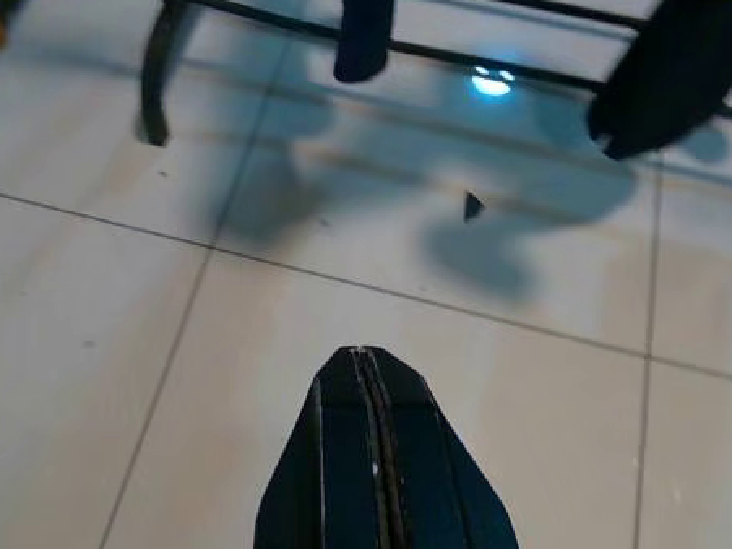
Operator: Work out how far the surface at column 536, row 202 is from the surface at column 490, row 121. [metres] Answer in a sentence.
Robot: The segment joining the surface at column 536, row 202 and the surface at column 490, row 121 has a length of 0.14 m.
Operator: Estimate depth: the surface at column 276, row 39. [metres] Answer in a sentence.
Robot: The camera's distance to the surface at column 276, row 39 comes out to 1.01 m.
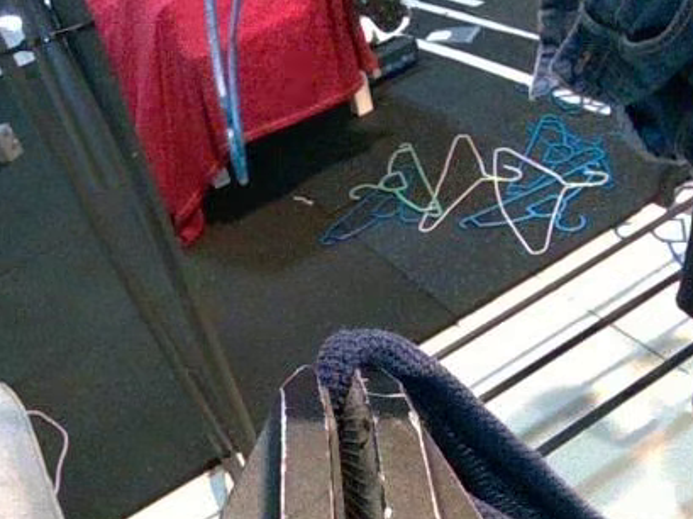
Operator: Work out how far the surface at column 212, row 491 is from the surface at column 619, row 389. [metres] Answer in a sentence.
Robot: The segment joining the surface at column 212, row 491 and the surface at column 619, row 389 has a length of 0.67 m.
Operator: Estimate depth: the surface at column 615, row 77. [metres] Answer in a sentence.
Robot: The camera's distance to the surface at column 615, row 77 comes out to 0.59 m.
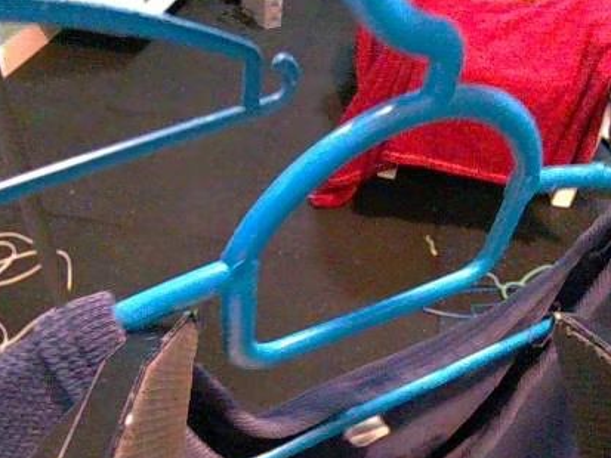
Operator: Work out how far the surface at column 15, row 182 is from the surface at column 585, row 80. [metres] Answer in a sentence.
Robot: The segment joining the surface at column 15, row 182 and the surface at column 585, row 80 has a length of 1.17 m.
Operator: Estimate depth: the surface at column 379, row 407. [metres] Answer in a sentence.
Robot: The camera's distance to the surface at column 379, row 407 comes out to 0.20 m.
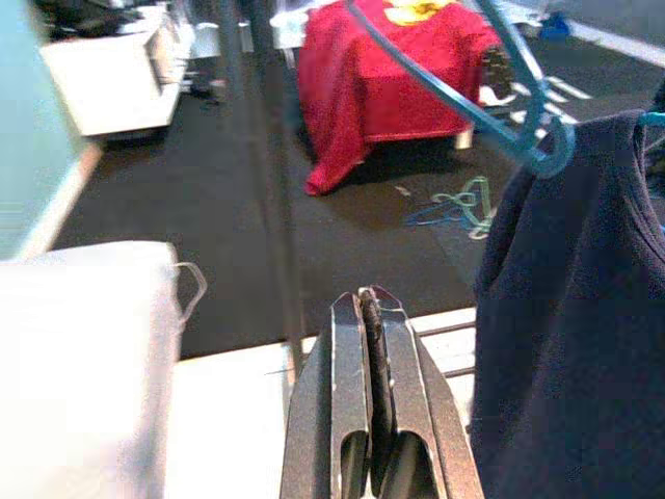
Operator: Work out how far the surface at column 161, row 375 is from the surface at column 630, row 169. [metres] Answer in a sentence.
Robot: The segment joining the surface at column 161, row 375 and the surface at column 630, row 169 has a length of 0.64 m.
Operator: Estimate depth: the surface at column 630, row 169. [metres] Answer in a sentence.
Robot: The camera's distance to the surface at column 630, row 169 comes out to 0.26 m.
